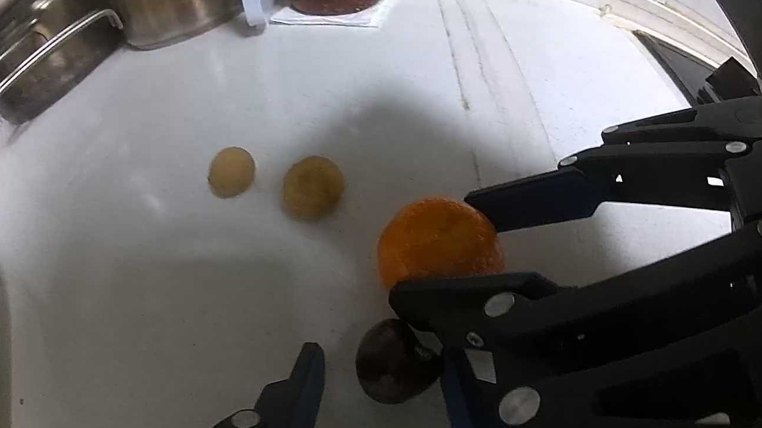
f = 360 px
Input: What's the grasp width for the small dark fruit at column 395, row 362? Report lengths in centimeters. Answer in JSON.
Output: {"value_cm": 2.7}
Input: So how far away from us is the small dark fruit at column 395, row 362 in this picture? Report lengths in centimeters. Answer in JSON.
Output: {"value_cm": 10.9}
